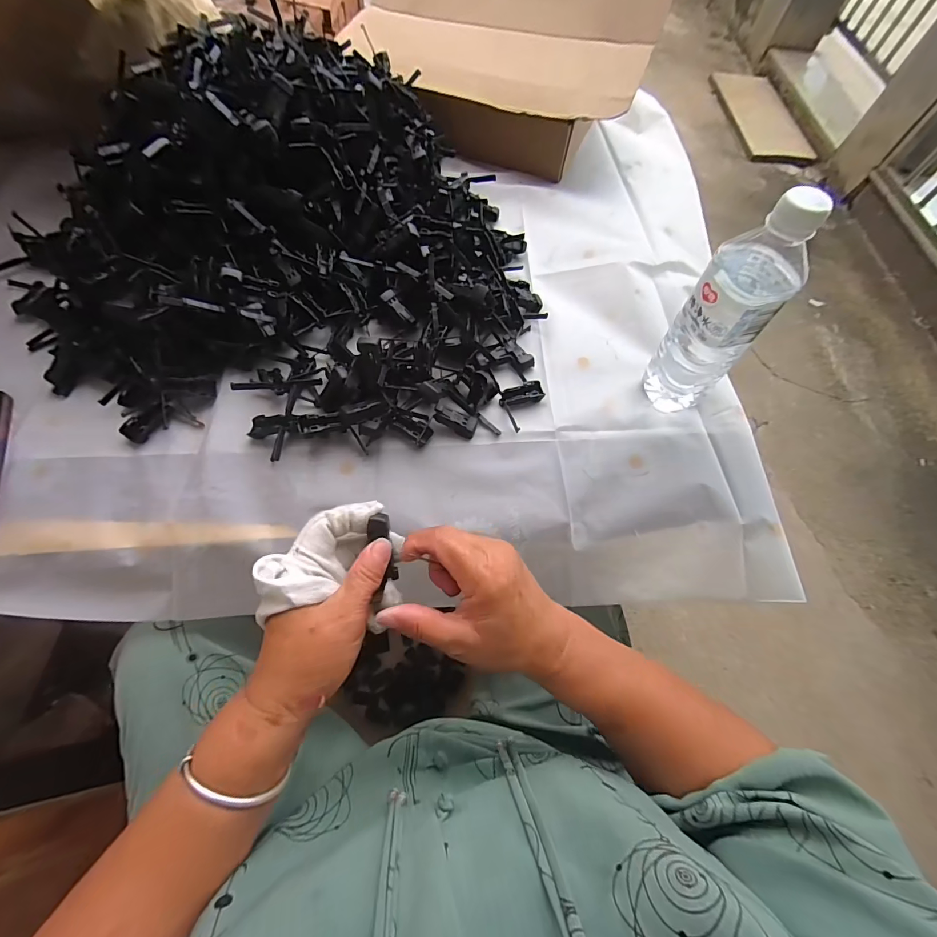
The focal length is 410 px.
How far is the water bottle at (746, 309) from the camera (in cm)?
36.9
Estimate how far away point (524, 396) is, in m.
0.444
